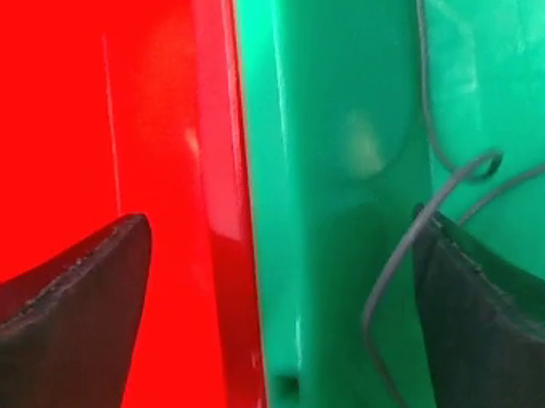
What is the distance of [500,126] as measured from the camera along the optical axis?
165mm

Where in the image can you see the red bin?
(28, 77)

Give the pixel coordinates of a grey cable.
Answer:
(370, 309)

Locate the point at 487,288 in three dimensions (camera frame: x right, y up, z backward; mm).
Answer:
(33, -13, -96)

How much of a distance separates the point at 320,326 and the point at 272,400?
0.016 meters

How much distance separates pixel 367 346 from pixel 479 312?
0.042m

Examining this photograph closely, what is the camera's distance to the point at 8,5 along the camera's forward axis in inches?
5.99

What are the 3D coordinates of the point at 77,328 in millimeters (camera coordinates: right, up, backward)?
(-31, -20, -106)

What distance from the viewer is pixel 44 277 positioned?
10.6cm

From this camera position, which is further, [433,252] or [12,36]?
[12,36]

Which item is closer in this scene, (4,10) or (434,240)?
(434,240)

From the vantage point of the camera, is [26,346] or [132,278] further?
[132,278]

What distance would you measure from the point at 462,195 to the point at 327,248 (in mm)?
66

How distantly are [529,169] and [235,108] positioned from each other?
86 millimetres

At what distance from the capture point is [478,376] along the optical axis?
0.099m

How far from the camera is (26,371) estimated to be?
0.088 metres

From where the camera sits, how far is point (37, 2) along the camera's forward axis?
147 mm

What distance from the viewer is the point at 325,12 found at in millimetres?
125

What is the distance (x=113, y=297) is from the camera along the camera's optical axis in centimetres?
12.5
